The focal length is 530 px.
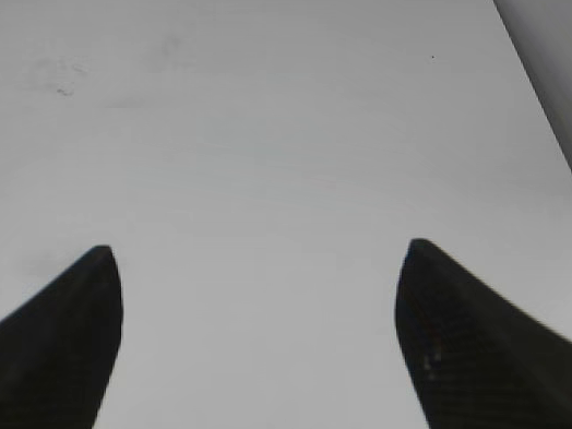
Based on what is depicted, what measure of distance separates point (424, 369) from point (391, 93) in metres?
0.373

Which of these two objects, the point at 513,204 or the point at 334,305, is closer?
the point at 334,305

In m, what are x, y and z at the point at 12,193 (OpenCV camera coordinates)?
(-0.186, -0.014, 0.361)

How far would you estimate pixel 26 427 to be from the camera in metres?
0.076

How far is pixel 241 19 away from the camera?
0.488m

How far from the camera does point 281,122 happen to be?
422 mm

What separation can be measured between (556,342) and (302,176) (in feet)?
1.040

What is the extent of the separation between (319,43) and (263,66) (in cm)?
6.1

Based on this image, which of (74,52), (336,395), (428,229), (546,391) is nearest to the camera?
(546,391)

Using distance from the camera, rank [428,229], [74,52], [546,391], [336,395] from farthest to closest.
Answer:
[74,52]
[428,229]
[336,395]
[546,391]

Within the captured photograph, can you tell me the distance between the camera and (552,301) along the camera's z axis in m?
0.362

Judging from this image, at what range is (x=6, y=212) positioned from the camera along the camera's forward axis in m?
0.353

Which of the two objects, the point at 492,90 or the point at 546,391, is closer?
the point at 546,391

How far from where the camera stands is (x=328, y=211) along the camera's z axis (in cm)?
38.2

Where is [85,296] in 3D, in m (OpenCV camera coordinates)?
(-0.036, 0.015, 0.097)

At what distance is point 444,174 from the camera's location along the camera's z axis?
1.348 feet

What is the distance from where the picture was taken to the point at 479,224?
38.9cm

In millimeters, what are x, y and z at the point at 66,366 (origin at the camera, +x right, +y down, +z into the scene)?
(-37, 25, 91)

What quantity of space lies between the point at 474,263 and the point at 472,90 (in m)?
0.173

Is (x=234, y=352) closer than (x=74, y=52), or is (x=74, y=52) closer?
(x=234, y=352)

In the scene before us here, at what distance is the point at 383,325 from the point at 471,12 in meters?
0.350

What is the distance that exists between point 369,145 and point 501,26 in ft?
0.704

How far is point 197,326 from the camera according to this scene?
32.6cm
